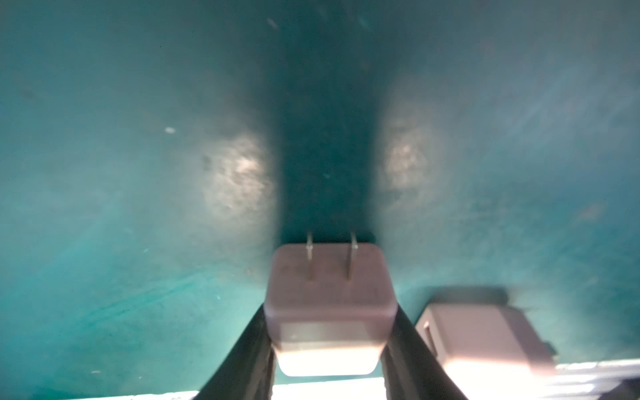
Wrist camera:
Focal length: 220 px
**Let me know the depth of the pink plug seen at <329, 297>.
1) 7.2 cm 2) 15.2 cm**
1)

**Can you tell how far the point at <399, 247> is from the camera?
1) 16.3 cm 2) 8.8 cm 3) 4.8 cm**
2)

**Estimate the camera's range to the point at <250, 172>.
1) 7.0 cm 2) 2.0 cm 3) 1.1 cm 4) 3.7 cm**
1)

